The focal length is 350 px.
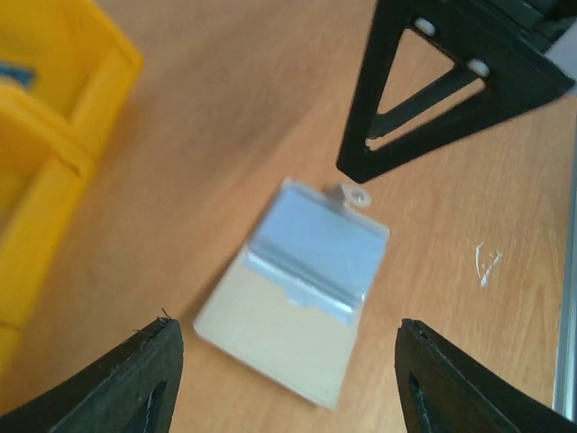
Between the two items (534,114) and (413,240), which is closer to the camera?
(413,240)

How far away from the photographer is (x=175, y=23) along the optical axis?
1.301ft

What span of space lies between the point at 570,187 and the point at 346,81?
28.8cm

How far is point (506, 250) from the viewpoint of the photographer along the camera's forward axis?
337 millimetres

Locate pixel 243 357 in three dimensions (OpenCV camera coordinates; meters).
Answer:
(-0.027, 0.094, 0.231)

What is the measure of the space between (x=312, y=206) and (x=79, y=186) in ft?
0.577

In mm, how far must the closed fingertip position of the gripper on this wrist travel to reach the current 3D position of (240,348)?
150

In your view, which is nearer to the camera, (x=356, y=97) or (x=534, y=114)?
(x=356, y=97)

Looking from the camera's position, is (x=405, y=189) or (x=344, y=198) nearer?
(x=344, y=198)

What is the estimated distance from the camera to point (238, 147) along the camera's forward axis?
328mm

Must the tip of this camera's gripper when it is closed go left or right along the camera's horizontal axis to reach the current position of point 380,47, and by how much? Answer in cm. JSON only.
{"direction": "right", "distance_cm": 3.2}

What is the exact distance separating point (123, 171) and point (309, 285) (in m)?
0.177

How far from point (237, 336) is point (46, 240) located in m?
0.133

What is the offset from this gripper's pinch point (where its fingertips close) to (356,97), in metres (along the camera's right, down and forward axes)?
(0.027, -0.079, 0.041)

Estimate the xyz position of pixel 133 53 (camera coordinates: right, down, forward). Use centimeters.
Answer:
(-13.5, -14.2, 31.0)

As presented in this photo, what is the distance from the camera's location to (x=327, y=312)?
0.260 m

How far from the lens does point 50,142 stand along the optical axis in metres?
0.235

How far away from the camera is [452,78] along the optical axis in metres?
0.188

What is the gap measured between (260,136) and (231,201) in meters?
0.080

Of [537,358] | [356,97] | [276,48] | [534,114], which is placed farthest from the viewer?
[534,114]

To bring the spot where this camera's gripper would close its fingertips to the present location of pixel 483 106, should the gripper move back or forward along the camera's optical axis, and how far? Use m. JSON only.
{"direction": "forward", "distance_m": 0.022}

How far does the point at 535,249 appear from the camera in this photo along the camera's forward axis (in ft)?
1.135

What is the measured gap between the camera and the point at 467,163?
387mm

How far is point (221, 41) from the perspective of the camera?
1.306 ft

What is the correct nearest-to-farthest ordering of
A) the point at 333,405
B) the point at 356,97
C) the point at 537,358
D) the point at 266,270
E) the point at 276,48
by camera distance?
1. the point at 356,97
2. the point at 333,405
3. the point at 266,270
4. the point at 537,358
5. the point at 276,48

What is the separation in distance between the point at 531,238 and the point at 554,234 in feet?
0.106

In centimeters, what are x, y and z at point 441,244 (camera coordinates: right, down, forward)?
(14.3, 2.8, 32.4)
